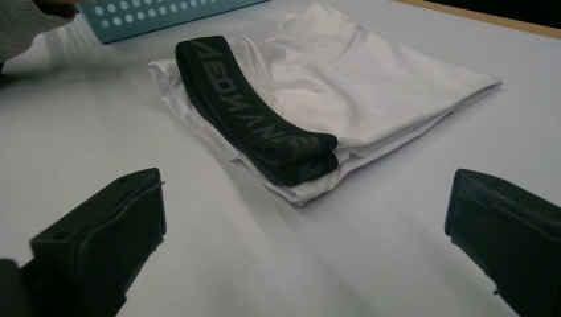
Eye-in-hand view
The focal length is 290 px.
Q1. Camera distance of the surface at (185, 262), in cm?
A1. The surface at (185, 262) sits about 14.0cm away.

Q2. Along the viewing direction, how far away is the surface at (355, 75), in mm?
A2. Looks like 256mm.

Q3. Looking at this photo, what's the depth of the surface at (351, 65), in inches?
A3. It's about 10.7in away.

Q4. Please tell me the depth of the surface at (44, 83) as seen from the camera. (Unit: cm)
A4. The depth is 29.5cm.

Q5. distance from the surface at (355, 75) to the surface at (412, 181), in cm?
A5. Roughly 12.5cm in a straight line.

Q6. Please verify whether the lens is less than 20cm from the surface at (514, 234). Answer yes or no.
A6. Yes.

